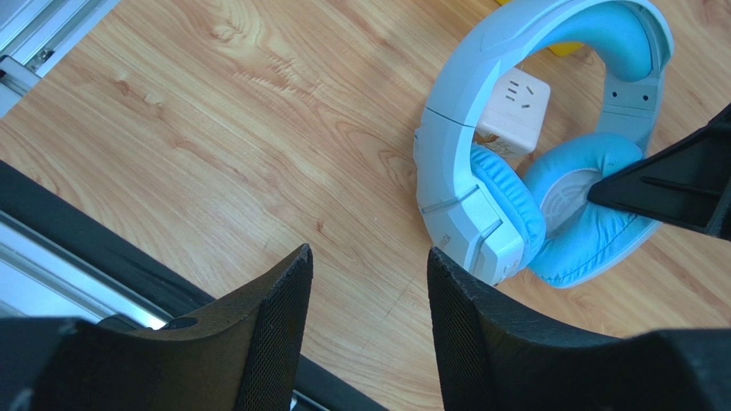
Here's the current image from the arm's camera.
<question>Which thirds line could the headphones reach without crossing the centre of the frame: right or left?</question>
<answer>right</answer>
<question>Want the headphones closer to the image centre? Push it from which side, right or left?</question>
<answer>right</answer>
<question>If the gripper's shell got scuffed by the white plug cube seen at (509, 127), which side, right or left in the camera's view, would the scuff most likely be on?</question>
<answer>right</answer>
